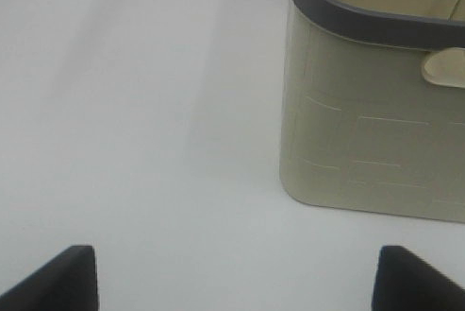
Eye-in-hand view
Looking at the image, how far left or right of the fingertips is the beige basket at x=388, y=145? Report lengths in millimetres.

114 millimetres to the right

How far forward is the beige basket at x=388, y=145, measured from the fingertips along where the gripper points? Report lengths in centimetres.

21.8 centimetres

